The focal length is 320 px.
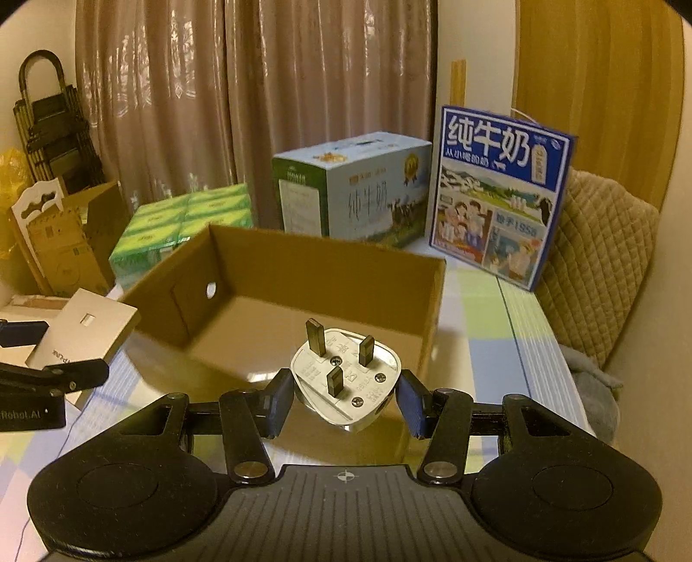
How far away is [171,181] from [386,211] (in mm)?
1447

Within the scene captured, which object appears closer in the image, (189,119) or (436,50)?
(436,50)

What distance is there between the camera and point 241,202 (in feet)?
1.90

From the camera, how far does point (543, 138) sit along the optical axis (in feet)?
1.19

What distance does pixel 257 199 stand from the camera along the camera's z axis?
4.640 ft

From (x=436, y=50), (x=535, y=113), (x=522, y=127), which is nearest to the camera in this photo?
(x=522, y=127)

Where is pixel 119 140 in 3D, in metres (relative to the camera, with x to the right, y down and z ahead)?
(-1.211, -0.853, 1.266)

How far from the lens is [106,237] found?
38.01 inches

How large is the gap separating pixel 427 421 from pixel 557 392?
36.6 cm

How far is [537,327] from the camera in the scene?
44.1 centimetres

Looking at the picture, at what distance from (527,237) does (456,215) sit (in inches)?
5.48

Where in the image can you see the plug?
(344, 381)

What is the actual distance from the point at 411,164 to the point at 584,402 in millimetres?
626

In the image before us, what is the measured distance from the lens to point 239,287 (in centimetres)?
49.3

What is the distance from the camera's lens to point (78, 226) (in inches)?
32.36

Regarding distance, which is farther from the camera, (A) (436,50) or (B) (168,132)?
(B) (168,132)

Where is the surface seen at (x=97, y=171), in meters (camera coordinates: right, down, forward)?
(-1.467, -0.756, 1.381)

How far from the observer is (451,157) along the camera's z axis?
493 millimetres
